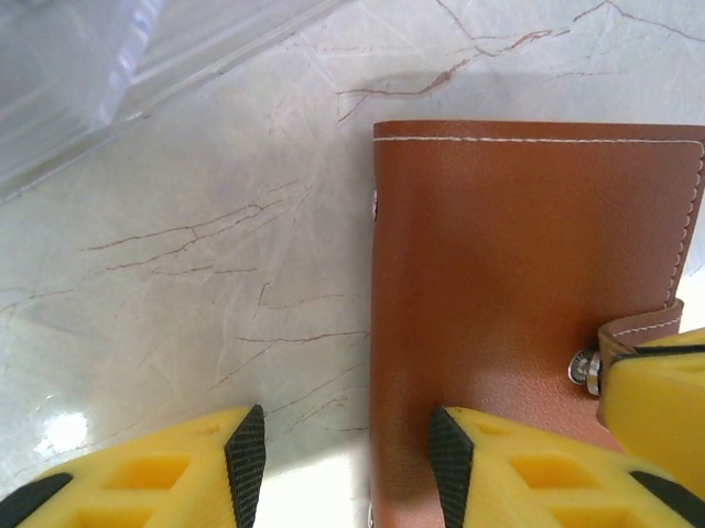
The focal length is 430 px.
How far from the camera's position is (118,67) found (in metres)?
0.071

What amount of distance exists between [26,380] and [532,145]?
0.100 m

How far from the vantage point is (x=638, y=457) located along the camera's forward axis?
0.078 metres

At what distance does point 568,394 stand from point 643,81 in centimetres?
8.0

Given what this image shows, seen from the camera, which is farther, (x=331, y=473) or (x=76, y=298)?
(x=331, y=473)

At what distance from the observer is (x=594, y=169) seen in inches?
3.27

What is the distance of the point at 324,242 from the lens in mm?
89

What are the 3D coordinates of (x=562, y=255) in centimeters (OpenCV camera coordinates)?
(4.4, -0.2, 8.7)

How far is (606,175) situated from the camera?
0.084 metres

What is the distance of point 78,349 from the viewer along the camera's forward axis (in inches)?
3.09

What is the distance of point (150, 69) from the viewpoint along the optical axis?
7.2 centimetres

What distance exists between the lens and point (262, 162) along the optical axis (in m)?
0.082

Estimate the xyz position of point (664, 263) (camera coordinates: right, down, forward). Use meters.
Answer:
(0.071, 0.000, 0.096)

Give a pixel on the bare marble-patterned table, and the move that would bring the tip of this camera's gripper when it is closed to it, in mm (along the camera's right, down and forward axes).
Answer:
[219, 275], offset (-25, -33, -9)

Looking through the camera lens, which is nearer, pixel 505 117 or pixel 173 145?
pixel 173 145

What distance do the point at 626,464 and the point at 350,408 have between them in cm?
5.5

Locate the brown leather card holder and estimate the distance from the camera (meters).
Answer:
[530,254], 0.085 meters

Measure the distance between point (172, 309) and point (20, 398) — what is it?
0.100 ft

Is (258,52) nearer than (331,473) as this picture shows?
Yes
